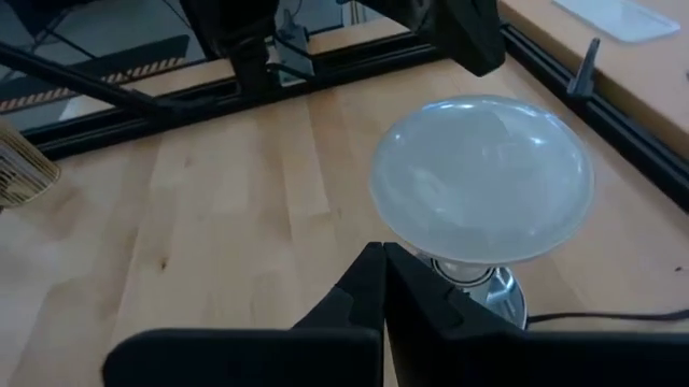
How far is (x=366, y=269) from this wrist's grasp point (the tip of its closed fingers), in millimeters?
25

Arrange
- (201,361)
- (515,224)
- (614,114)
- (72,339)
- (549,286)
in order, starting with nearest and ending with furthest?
(201,361), (515,224), (549,286), (72,339), (614,114)

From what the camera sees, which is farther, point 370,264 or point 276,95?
point 276,95

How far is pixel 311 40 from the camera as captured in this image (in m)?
0.608

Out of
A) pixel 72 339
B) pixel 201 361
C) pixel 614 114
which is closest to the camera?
pixel 201 361

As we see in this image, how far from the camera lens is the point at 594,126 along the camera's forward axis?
37.8 cm

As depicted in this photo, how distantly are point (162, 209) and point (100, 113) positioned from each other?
9.76 inches

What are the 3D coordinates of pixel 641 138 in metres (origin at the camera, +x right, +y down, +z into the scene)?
(0.289, -0.056, 0.343)

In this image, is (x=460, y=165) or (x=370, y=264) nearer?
(x=370, y=264)

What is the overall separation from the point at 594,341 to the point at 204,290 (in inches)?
13.30

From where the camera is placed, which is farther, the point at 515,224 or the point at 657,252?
the point at 657,252

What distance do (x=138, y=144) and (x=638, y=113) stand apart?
0.643 m

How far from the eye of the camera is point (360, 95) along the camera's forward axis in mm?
496

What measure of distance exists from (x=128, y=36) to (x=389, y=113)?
281.3cm

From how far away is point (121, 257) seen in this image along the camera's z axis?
0.367 m

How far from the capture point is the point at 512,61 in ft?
1.613

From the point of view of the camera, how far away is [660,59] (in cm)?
44.1

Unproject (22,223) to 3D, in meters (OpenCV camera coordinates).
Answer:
(-0.404, 0.035, 0.432)

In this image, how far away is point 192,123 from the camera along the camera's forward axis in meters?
0.511

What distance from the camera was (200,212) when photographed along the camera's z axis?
0.392 m

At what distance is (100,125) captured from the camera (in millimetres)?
520

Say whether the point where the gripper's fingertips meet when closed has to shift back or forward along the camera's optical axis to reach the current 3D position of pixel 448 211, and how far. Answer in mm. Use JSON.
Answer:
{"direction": "forward", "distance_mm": 41}

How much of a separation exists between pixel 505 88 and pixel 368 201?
0.249 m

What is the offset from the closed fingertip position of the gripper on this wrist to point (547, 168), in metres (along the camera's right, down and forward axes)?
(0.075, -0.030, 0.040)

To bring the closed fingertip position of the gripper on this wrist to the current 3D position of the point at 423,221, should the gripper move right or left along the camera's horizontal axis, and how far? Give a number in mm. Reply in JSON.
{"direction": "right", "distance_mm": 22}

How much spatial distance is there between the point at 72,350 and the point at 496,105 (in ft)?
1.264

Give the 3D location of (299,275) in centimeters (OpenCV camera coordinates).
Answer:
(-4.3, 7.3, 31.9)
